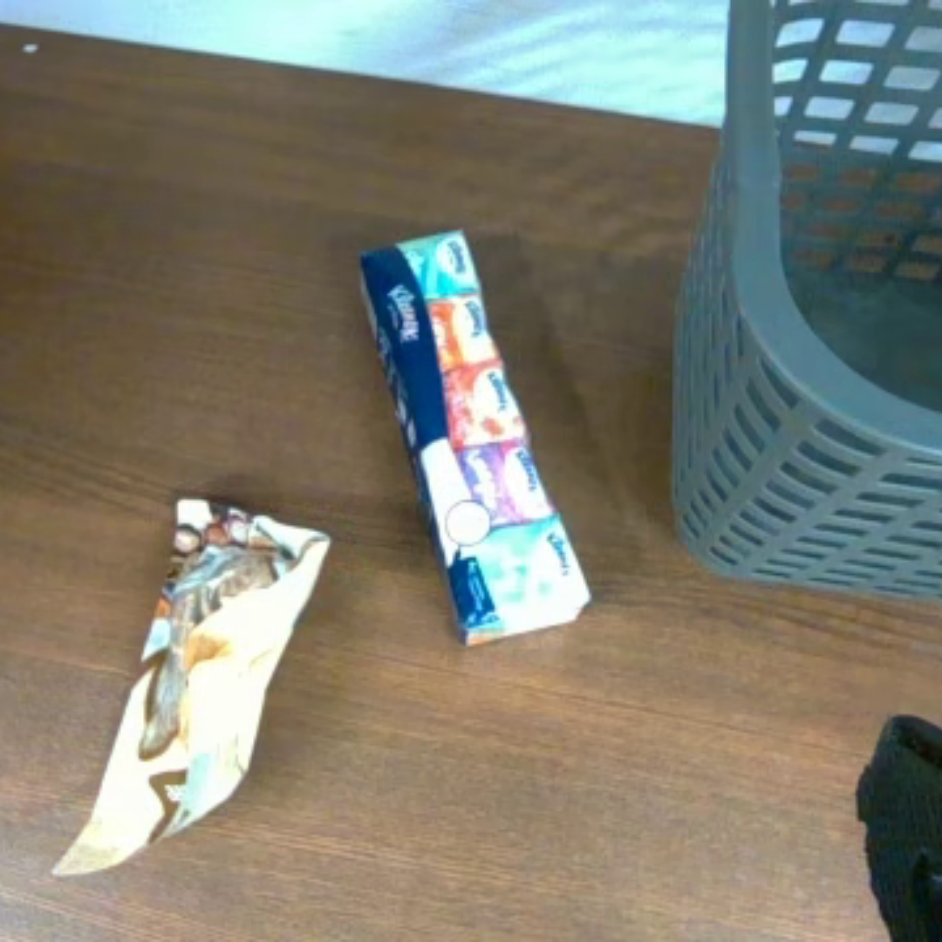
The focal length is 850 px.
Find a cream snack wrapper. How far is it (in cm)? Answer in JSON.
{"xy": [242, 561], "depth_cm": 48.1}
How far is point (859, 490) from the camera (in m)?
0.334
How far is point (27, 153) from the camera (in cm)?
67.8
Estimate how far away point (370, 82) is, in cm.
71.4
